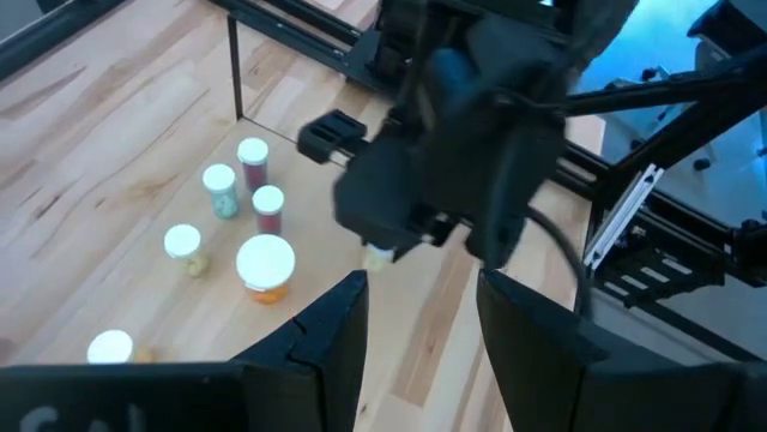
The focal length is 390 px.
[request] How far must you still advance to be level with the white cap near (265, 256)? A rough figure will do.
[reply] I'd say 19 centimeters.
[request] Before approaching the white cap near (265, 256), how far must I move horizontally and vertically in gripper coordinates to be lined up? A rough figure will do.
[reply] The sideways and vertical offset from the gripper's axis to the white cap near (265, 256) is 11 centimeters to the left and 8 centimeters down.
